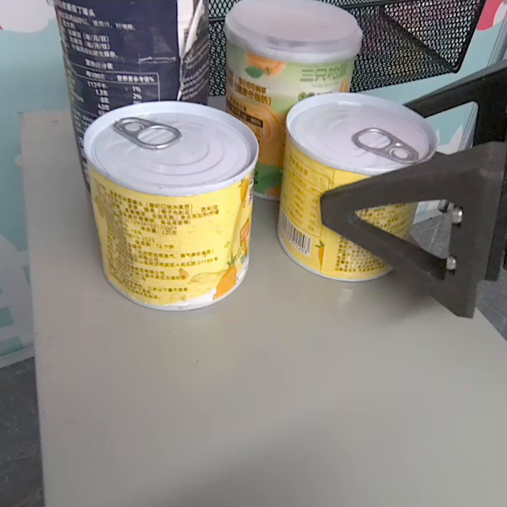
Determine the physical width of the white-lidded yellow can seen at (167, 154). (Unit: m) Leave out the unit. 0.068
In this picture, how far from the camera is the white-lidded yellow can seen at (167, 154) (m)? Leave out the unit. 0.208
